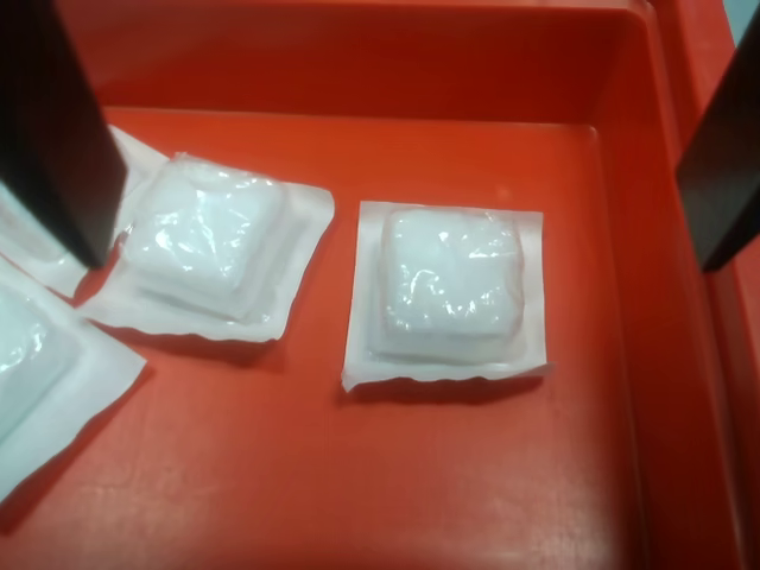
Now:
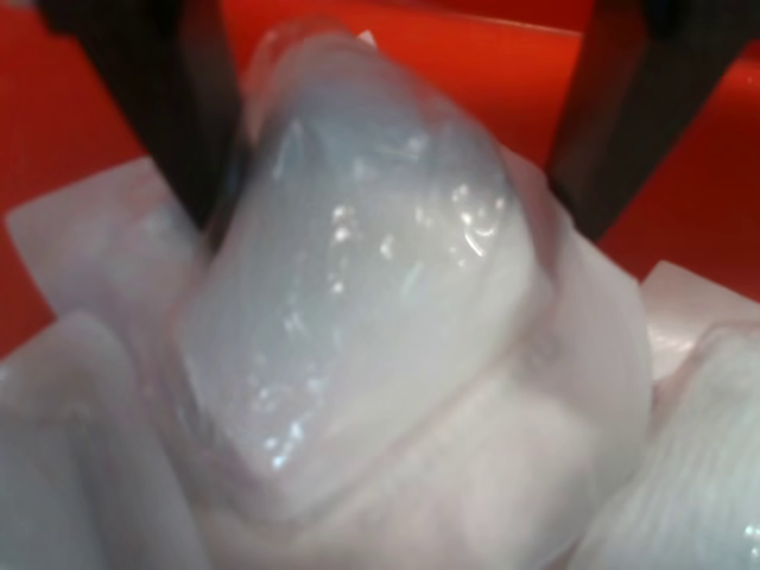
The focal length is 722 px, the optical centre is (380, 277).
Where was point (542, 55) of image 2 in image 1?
[162, 120]
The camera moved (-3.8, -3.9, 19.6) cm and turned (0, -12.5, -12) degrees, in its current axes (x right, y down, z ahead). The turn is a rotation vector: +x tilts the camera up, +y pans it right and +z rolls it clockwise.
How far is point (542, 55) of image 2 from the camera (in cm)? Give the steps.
Same point in image 1: (162, 120)
Lens distortion: small
Corrected for the turn = (162, 120) rotated by (0, 12.5, 12) degrees = (360, 101)
Parallax in x = 360 - 542 = -182 px
Pixels from centre = 360 - 380 = -20 px
Depth = (focal length × move right - pixels from centre × move ahead) / parallax = (722 × (-3.8) - (-20) × 19.6) / (-182) = (-2743.6 - (-392)) / (-182) = -2351.6 / (-182) = 12.9 cm
